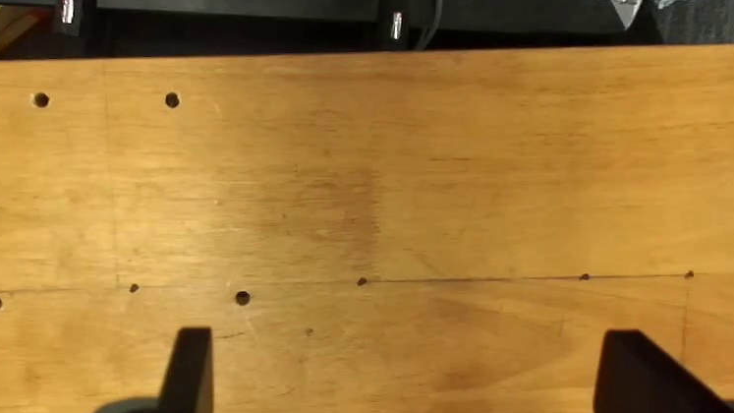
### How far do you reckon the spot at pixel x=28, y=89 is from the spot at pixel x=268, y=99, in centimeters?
14.6

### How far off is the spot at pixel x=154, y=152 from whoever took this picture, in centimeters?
43.5

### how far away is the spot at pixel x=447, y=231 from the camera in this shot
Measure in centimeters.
46.6

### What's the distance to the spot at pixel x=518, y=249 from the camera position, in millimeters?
474

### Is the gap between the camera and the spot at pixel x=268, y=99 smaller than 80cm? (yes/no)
yes

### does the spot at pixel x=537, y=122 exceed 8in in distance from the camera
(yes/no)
yes

